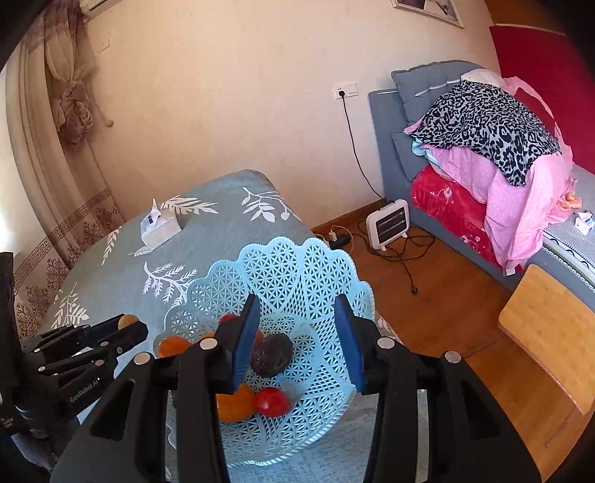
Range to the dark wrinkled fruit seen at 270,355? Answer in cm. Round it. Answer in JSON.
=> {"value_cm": 16}
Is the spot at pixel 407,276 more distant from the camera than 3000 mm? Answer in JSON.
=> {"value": false}
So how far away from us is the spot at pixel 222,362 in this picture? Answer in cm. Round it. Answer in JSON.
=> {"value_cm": 7}
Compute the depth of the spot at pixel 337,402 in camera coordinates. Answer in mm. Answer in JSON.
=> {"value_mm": 109}
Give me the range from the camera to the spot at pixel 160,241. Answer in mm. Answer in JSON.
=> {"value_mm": 463}
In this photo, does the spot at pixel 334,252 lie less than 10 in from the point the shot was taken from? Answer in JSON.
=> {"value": true}
